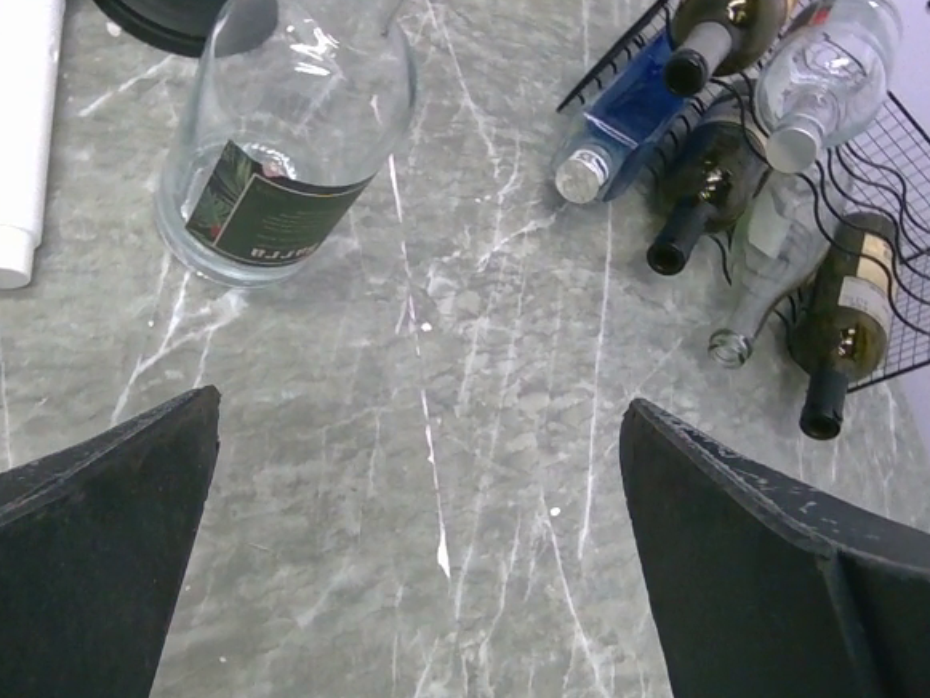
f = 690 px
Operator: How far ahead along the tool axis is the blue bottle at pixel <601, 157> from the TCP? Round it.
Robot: ~33 centimetres
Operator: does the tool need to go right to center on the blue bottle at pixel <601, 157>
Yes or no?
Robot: Yes
